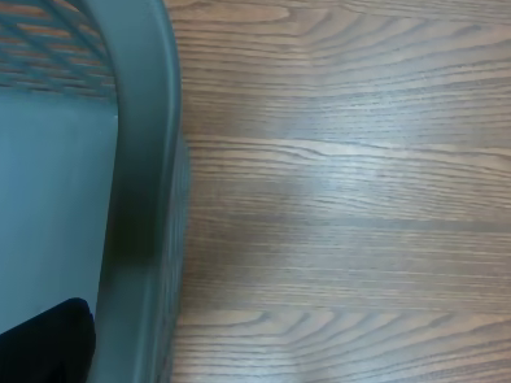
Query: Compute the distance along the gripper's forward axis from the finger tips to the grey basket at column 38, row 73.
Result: Roughly 22.1 centimetres
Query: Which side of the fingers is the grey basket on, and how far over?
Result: Left 18.8 centimetres
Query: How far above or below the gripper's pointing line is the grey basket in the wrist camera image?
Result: Up 0.7 centimetres
